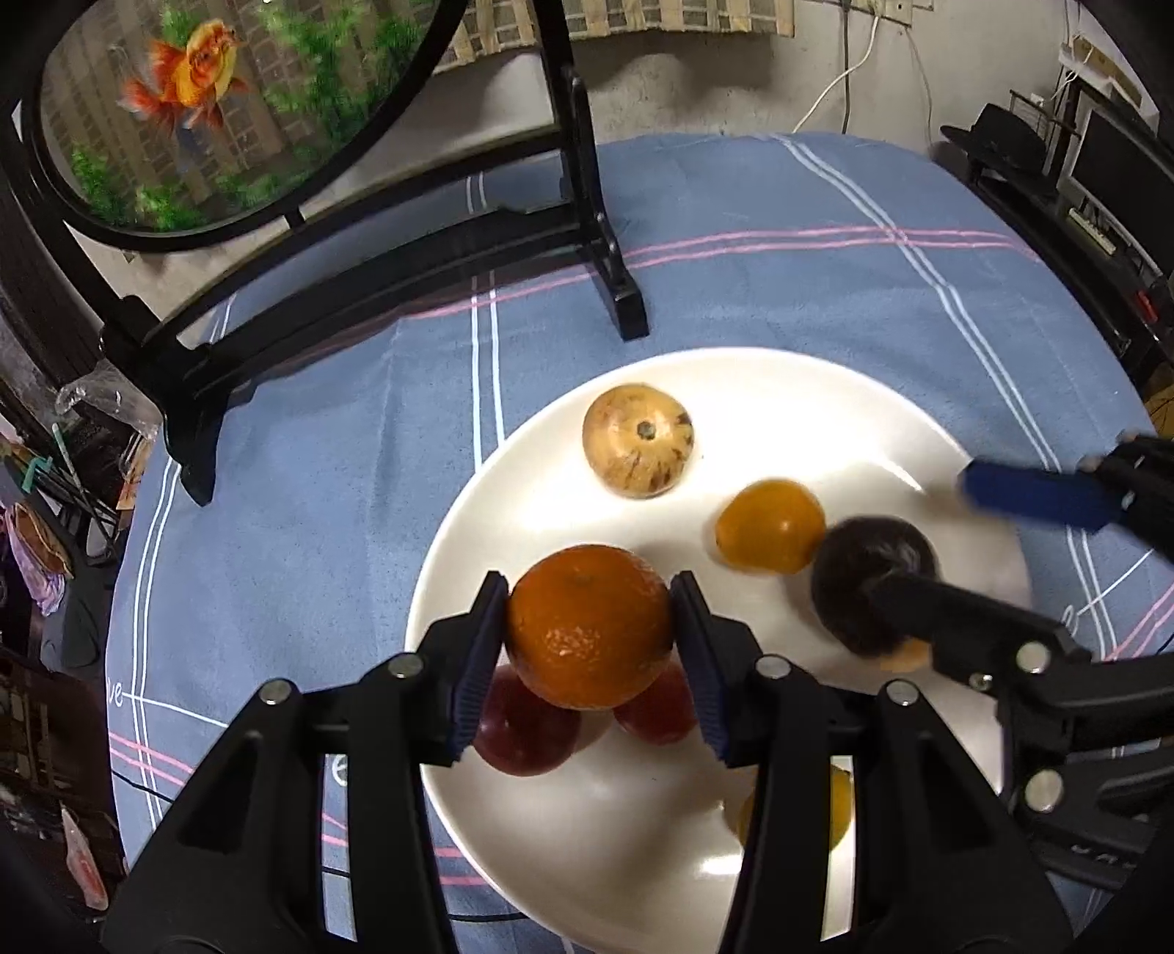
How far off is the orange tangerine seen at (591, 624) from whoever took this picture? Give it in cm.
9.9
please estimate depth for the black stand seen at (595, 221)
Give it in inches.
9.2
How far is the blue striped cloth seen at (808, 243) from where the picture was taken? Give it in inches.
10.0
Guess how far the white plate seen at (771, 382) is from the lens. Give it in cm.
18.9
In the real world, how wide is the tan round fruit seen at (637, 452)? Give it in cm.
4.5
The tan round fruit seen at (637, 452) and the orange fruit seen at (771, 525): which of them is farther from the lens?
tan round fruit
